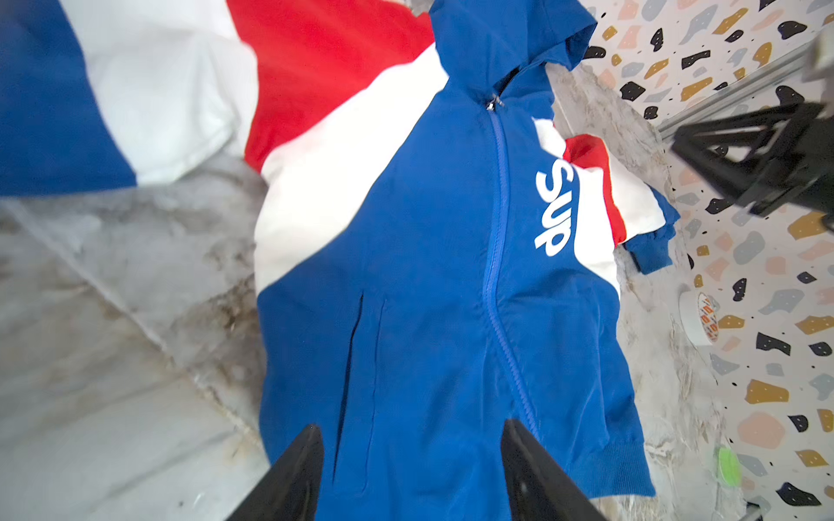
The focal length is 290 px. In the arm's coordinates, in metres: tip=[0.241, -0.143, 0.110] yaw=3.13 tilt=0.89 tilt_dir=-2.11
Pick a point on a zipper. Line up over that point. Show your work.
Zipper: at (502, 198)
Going straight down, the gripper lands at: (327, 410)
Offset right in the image ~ 0.143 m
Offset up in the image ~ 0.158 m
Image right, in the arm's axes = (cos(yaw), sin(yaw)) = (cos(3.13), sin(3.13)) = (-1.000, 0.012)
Image up, in the arm's axes = (-sin(yaw), cos(yaw)) = (-0.012, -1.000)
Move = offset right * image right + offset up * image up = 0.143 * (-1.000, 0.012) + 0.158 * (-0.012, -1.000) = (-0.145, -0.156) m
Goal = tip + move = (0.241, -0.143) + (-0.145, -0.156) = (0.096, -0.299) m
Length of the move = sqrt((-0.145)**2 + (-0.156)**2) = 0.213 m
Lined up already (within 0.02 m)? 0.213 >= 0.02, so no
